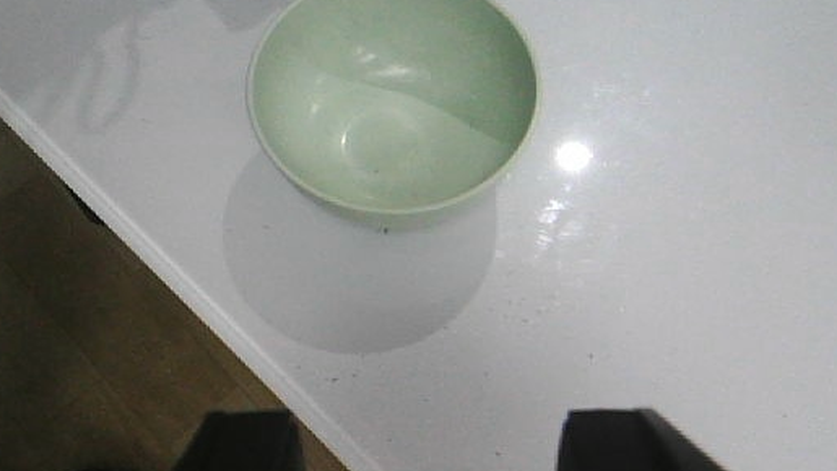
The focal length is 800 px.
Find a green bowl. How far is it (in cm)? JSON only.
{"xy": [394, 80], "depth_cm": 43.5}
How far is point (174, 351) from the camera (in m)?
1.125
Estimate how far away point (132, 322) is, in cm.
114.1
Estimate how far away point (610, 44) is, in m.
0.452
